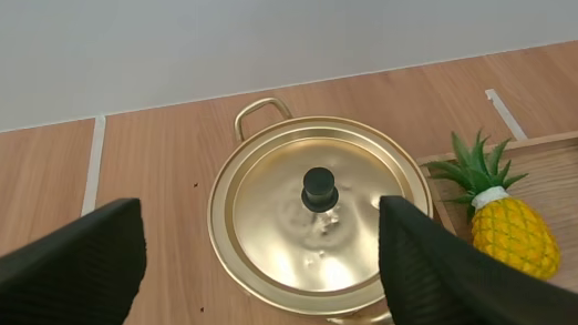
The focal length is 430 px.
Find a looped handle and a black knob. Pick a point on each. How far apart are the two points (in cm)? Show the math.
Looped handle: at (262, 102), depth ≈ 38.3 cm
Black knob: at (319, 194), depth ≈ 30.6 cm
Offset across the image ≈ 8.1 cm
Depth offset = 38.3 - 30.6 = 7.7 cm
Straight-line distance = sqrt(offset across the image^2 + depth offset^2) = sqrt(8.1^2 + 7.7^2) = 11.2 cm
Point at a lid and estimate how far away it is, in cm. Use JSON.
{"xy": [295, 196], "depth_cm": 33.2}
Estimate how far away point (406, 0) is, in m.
0.464
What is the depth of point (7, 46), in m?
0.409
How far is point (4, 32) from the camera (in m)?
0.399
